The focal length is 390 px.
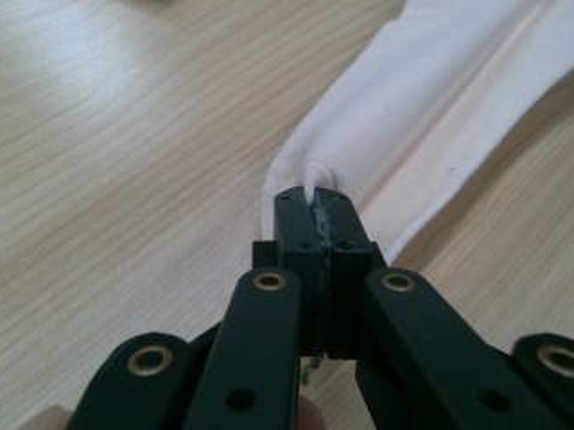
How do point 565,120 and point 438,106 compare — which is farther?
point 565,120

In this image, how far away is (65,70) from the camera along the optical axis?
169 millimetres

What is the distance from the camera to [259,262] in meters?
0.093

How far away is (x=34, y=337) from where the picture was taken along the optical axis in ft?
0.373

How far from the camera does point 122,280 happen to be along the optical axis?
0.407ft

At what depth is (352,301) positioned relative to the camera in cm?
8.4

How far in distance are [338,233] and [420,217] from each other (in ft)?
0.116

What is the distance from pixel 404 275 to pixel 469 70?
103mm

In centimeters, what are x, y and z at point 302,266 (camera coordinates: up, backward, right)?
(-1.1, -8.2, 0.3)

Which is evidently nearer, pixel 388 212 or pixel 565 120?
pixel 388 212

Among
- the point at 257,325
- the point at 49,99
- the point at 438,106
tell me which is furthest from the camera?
the point at 49,99

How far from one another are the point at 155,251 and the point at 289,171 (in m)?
0.053

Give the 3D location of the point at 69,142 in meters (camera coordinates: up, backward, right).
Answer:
(0.029, -0.150, -0.086)

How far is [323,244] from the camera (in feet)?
0.281

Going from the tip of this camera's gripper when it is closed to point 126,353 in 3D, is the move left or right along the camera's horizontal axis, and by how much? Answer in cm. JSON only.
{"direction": "left", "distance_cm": 3.0}

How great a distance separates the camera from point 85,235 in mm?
131

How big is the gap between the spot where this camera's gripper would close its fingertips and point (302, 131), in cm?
4.0

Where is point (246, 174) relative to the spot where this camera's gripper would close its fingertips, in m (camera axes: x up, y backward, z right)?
(0.017, -0.034, -0.021)

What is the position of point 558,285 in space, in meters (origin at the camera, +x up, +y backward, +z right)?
(-0.023, -0.131, 0.089)

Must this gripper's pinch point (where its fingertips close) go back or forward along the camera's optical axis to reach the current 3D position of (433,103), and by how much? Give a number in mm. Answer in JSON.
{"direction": "forward", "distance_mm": 24}

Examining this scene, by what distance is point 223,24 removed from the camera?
0.620ft

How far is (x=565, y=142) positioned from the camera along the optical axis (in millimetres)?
161

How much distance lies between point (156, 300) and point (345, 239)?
69 millimetres

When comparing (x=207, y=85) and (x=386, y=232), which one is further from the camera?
(x=207, y=85)

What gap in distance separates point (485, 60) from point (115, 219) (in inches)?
5.83

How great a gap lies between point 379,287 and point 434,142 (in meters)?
0.073

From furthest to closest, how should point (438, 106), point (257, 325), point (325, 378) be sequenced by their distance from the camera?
point (438, 106)
point (325, 378)
point (257, 325)
